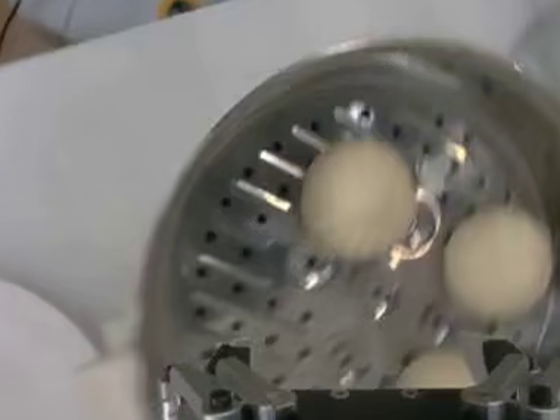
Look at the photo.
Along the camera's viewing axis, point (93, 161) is 44.2 cm out.
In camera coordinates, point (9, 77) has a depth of 43.3 cm.
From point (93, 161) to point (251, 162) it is 19.4 cm.
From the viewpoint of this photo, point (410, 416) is 14.5 cm away.
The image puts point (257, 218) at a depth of 31.2 cm.
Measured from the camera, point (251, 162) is 30.9 cm away.
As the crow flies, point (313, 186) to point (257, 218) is 4.3 cm.
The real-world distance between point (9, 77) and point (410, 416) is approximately 42.4 cm.
